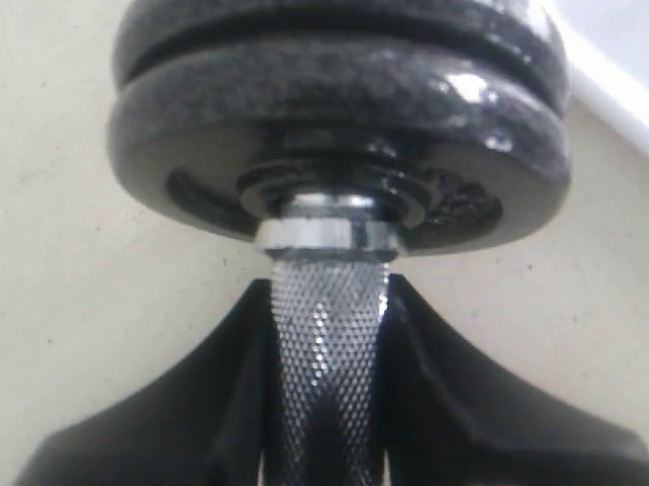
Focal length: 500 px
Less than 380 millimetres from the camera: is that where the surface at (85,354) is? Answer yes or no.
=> yes
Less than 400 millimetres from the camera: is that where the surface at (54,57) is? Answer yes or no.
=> yes
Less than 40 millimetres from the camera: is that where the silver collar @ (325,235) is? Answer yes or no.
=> no
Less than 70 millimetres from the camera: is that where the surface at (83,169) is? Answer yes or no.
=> no
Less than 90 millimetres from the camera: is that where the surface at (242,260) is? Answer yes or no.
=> no
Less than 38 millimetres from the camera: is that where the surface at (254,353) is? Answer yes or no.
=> no
